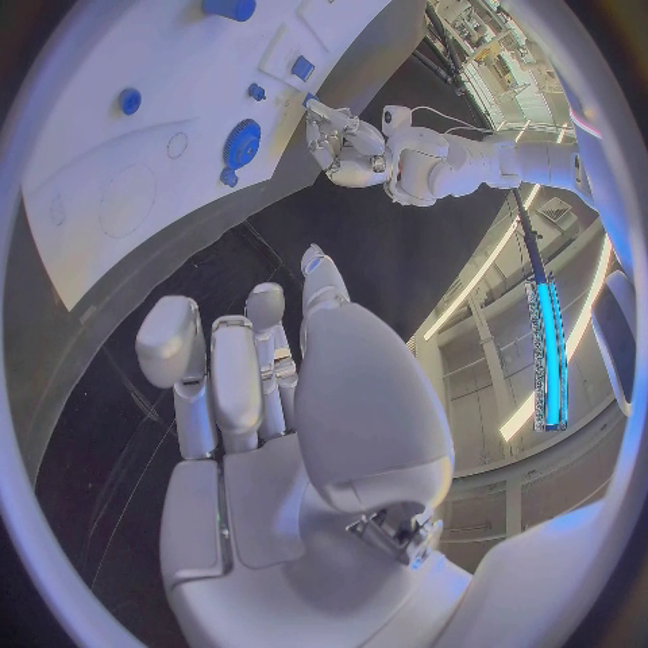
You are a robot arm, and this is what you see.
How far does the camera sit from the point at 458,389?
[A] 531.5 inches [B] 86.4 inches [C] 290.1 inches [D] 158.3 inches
[B]
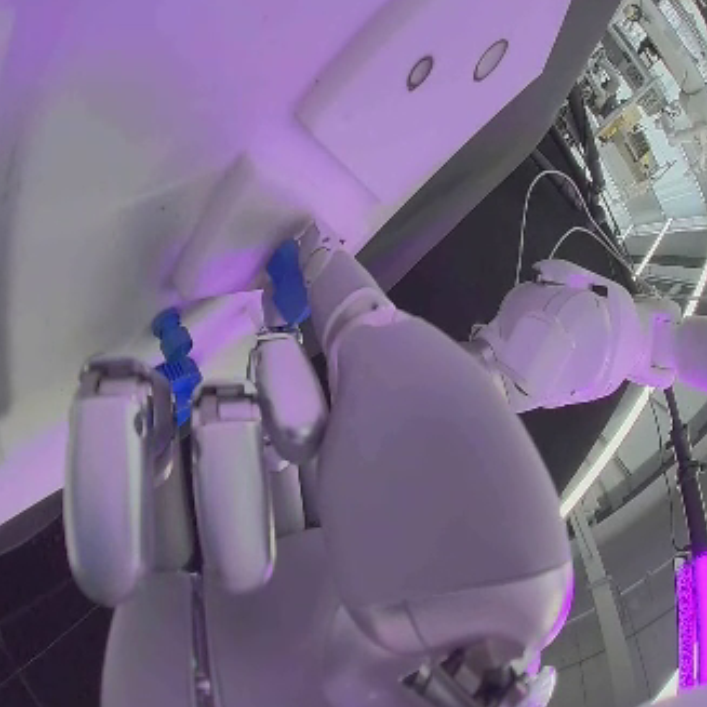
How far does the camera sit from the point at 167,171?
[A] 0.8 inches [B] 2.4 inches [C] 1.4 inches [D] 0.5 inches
[B]
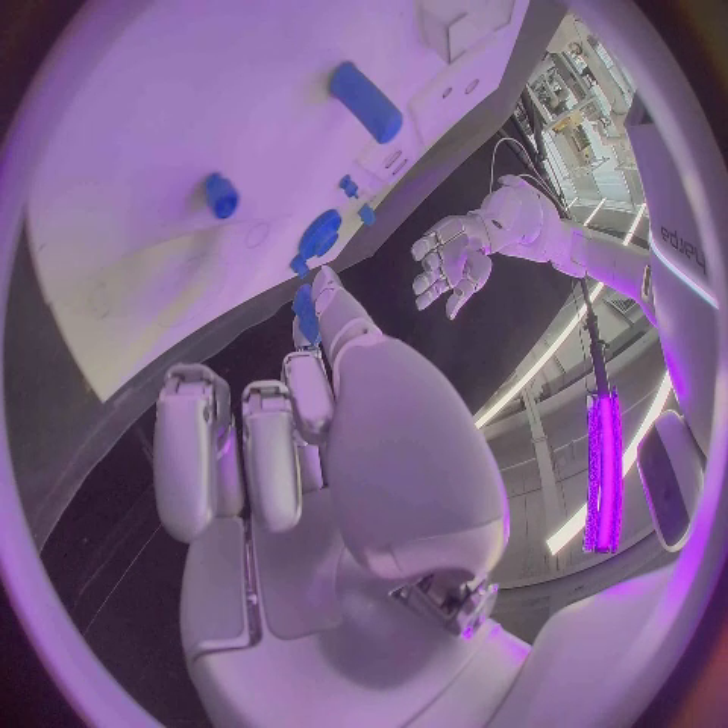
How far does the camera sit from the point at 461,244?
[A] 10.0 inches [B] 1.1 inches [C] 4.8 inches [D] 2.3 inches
[A]
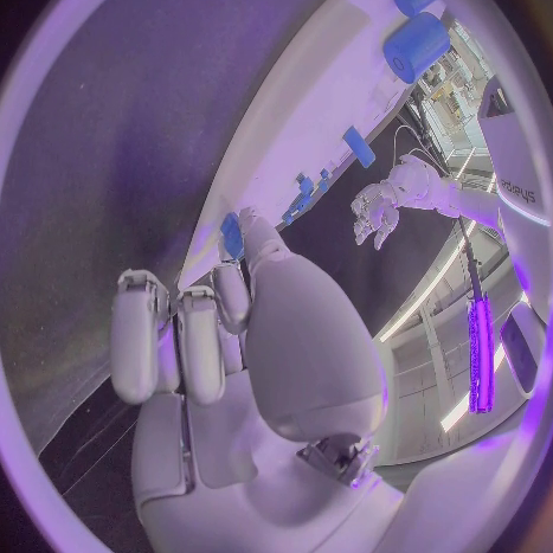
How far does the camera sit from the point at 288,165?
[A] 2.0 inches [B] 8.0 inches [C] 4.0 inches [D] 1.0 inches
[C]
